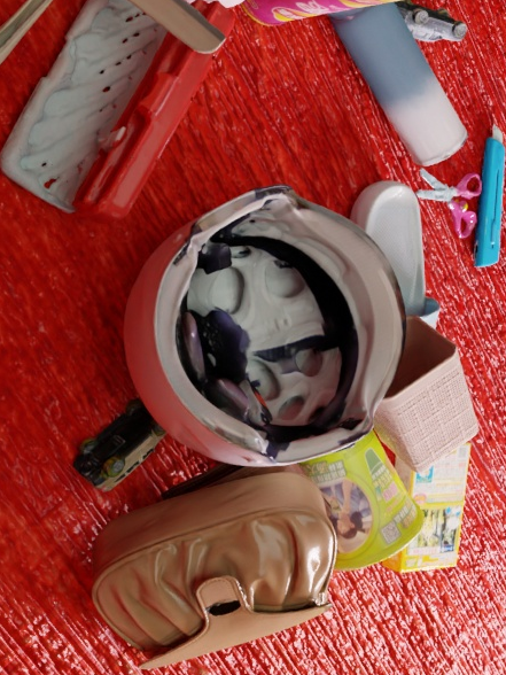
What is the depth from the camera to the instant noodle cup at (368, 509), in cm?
101.8
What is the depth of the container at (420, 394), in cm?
99.7
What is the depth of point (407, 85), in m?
0.996
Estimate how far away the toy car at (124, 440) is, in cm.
88.4
